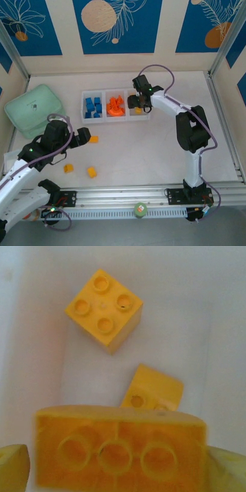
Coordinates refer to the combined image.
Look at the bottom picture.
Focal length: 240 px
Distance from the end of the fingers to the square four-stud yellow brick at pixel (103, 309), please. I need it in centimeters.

7.7 centimeters

